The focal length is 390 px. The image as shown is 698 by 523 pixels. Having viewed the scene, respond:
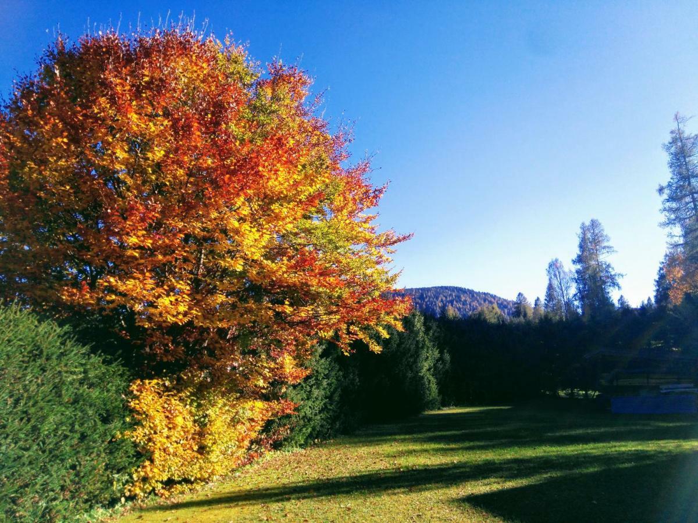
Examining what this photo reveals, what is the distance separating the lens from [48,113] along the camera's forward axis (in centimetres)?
743

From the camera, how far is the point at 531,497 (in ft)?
22.2

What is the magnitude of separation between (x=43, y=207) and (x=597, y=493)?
11328mm

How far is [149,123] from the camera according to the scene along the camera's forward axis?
7590mm

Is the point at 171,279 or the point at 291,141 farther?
the point at 291,141

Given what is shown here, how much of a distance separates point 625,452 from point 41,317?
13.1m

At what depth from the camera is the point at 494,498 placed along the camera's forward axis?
22.2 ft

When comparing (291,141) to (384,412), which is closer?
(291,141)

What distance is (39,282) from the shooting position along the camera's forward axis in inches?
302

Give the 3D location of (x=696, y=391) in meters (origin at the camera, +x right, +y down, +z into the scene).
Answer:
(16.02, 6.02, 18.11)

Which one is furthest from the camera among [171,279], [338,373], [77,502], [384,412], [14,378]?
[384,412]

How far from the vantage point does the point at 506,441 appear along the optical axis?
1220 centimetres

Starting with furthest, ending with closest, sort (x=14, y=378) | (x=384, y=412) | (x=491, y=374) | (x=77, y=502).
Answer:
(x=491, y=374) → (x=384, y=412) → (x=77, y=502) → (x=14, y=378)

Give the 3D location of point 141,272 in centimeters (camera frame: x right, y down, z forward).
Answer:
(-409, 22, 773)

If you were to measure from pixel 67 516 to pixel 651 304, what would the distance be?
48.7 m

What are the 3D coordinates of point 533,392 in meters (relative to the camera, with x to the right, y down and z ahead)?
(14.62, 10.38, 31.11)

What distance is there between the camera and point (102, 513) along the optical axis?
22.9 ft

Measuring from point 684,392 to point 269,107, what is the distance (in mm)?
22658

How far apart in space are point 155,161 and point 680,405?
23.1m

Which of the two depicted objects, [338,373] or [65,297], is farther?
[338,373]

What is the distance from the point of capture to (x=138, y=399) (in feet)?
24.0

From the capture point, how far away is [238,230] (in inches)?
316

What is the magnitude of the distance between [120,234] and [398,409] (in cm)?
1883
